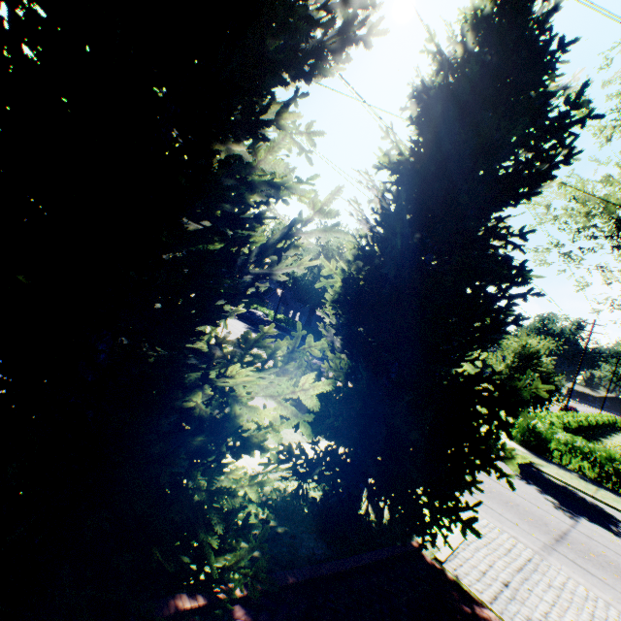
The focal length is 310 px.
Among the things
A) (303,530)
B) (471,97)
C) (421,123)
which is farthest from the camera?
(421,123)

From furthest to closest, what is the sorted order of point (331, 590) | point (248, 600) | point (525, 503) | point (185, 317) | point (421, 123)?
point (525, 503) → point (421, 123) → point (331, 590) → point (248, 600) → point (185, 317)

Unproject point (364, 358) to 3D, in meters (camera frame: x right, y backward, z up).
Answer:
(1.18, -6.82, -1.05)

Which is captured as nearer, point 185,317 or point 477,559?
point 185,317

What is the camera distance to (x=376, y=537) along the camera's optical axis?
15.2 feet

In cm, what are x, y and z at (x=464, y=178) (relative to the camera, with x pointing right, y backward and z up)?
(275, -555, 237)

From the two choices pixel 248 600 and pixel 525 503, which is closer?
pixel 248 600

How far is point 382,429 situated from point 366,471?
2066mm

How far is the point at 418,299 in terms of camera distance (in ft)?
20.8

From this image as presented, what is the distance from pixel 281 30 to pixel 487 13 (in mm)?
5963

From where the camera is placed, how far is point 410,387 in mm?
6492

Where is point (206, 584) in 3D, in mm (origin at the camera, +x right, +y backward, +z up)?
(-969, -2885, -2547)

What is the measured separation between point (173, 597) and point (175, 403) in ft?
6.47

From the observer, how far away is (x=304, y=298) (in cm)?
3541

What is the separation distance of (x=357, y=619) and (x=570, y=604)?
5.55m

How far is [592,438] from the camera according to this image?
32125mm

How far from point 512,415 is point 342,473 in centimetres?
332

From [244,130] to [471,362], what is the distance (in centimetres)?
609

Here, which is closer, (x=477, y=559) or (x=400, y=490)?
(x=400, y=490)

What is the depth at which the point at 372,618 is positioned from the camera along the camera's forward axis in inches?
167

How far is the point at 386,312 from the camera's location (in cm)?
562

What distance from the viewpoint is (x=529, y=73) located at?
19.1 feet

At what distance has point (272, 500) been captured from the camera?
20.9ft
